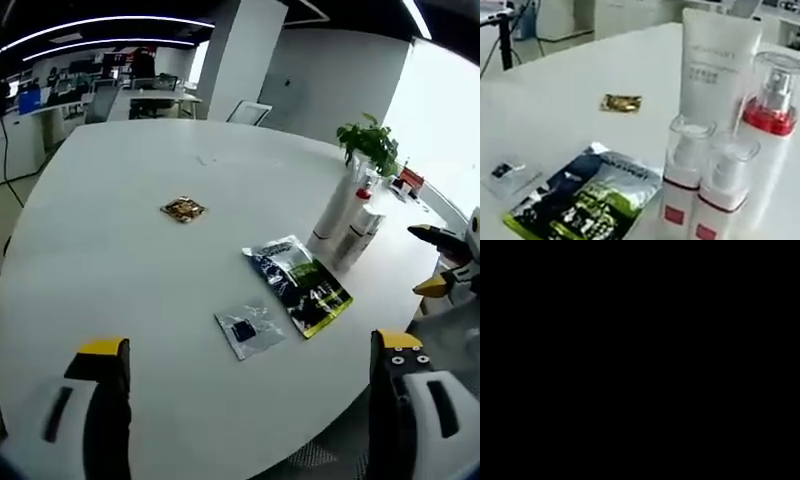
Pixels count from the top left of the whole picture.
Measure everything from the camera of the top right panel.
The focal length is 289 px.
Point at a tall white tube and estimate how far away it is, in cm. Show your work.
Pixel: (718, 68)
Opposite edges: (682, 66), (750, 78)
Span in the image = sqrt((750 - 682)**2 + (78 - 66)**2) = 69 px
Actual span ~ 5.3 cm
Depth = focal length * actual span / span in the image = 289 * 5.3 / 69 = 22.2 cm
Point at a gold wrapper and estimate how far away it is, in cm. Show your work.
Pixel: (621, 103)
Opposite edges: (600, 103), (641, 103)
Span in the image = 641 - 600 = 41 px
Actual span ~ 7.0 cm
Depth = focal length * actual span / span in the image = 289 * 7.0 / 41 = 49.3 cm
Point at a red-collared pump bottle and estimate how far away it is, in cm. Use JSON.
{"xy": [769, 123], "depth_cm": 19.3}
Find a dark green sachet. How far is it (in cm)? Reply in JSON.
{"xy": [584, 206], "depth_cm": 26.9}
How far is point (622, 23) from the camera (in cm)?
278.3
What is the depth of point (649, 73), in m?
0.621
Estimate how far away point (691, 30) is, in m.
0.203
